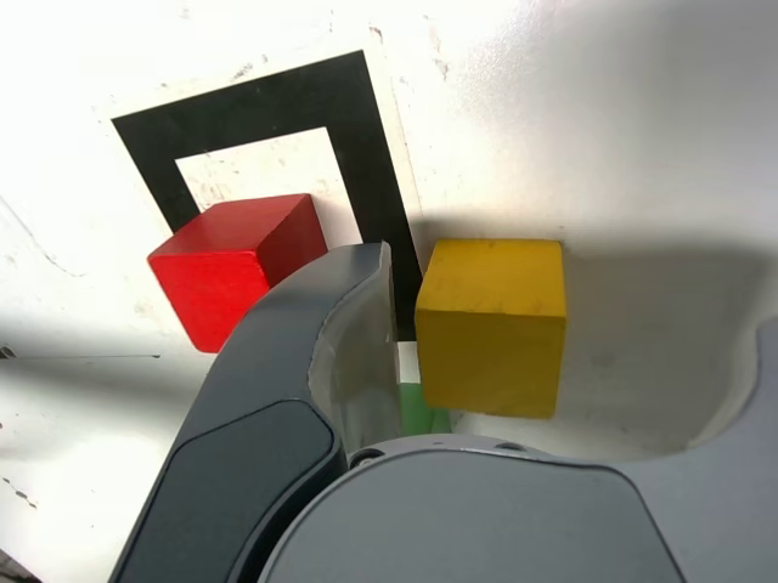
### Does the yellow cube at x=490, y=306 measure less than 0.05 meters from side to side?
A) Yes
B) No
A

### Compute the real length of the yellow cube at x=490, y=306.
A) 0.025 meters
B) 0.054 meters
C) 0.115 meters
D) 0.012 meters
B

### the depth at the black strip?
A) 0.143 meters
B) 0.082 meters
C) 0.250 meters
A

